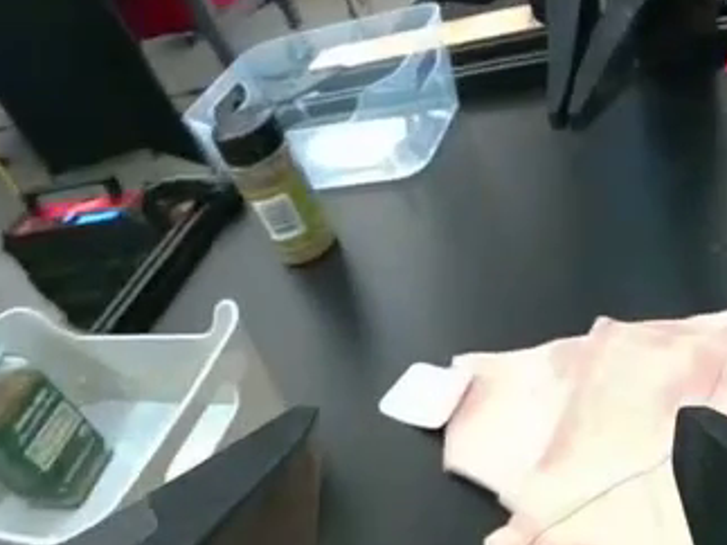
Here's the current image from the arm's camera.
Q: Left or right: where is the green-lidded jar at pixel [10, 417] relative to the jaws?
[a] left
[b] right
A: [a] left
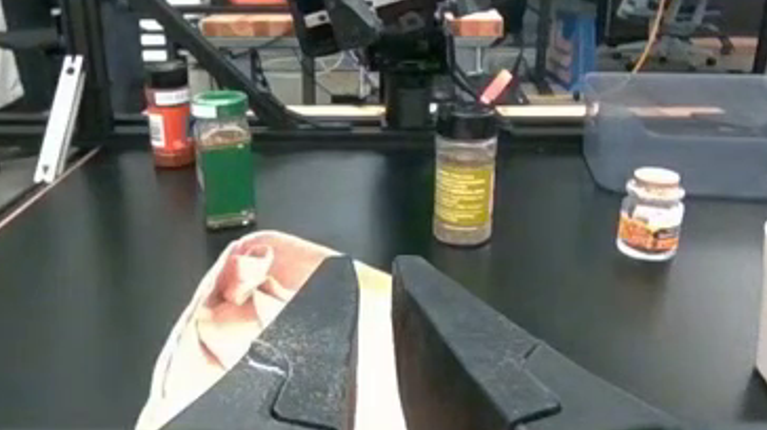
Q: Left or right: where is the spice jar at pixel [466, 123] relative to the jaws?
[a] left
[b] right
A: [b] right
